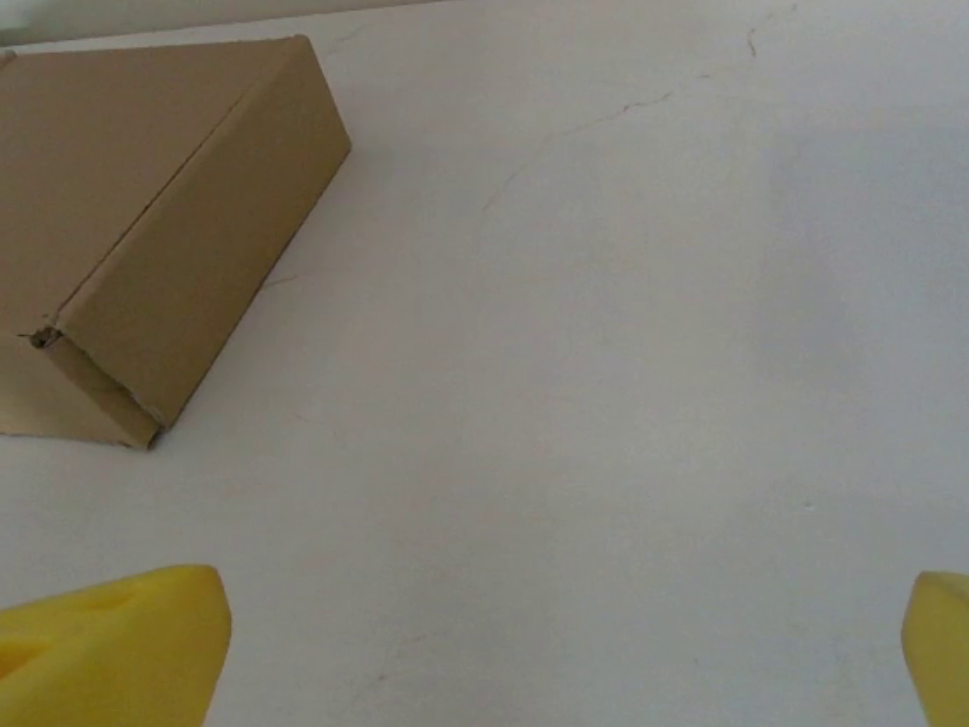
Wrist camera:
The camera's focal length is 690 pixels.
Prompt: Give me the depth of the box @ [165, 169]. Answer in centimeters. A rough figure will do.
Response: 22 cm

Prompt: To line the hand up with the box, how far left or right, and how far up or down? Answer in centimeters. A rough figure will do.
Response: 13 cm to the left, 3 cm up

